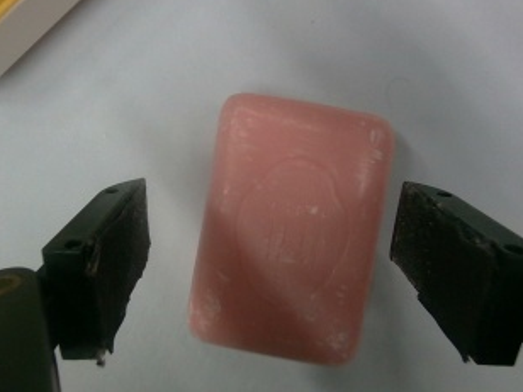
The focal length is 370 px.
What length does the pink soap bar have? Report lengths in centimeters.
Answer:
7.5
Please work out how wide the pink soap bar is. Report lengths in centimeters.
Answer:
5.0
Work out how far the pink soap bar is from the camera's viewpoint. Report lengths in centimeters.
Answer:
10.6
